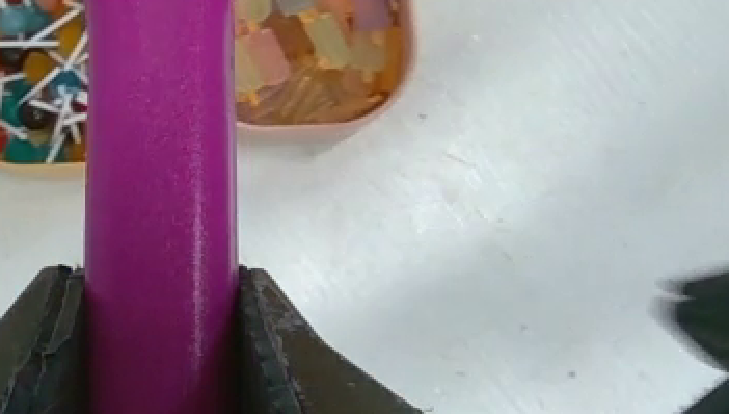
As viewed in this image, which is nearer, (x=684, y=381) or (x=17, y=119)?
(x=17, y=119)

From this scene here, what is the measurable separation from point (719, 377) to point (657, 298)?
0.043 m

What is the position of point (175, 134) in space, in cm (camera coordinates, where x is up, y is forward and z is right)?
(1.0, 12.7, -2.7)

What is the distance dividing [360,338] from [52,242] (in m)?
0.146

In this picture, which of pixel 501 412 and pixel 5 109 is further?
pixel 501 412

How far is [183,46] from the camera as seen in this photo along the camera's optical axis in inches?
5.14

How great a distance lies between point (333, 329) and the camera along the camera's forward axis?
41.4 cm

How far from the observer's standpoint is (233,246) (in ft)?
0.426

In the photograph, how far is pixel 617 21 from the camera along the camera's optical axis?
1.491 ft

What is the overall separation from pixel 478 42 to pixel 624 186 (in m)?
0.093

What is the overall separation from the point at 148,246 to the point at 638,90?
36.8cm

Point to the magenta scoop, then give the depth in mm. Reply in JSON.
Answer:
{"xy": [163, 107], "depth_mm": 128}

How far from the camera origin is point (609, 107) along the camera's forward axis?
17.69 inches

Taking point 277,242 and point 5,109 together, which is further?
point 277,242

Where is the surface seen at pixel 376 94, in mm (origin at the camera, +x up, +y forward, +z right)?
(49, 405, 4)

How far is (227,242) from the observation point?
128mm

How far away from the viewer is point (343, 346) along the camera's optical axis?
16.32 inches

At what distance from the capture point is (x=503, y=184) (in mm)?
436
